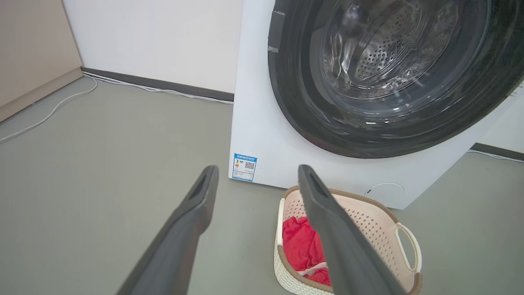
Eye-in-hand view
Input: How wide does the blue-framed label near (244, 163) measure?
Output: 73 mm
Input: Straight-line distance, the blue-framed label near (244, 163) to the basket near (377, 222)?
Output: 420 mm
Input: Which object, the white side handle near (417, 267) or the blue-framed label near (244, 163), has more distance to the camera?
Output: the blue-framed label
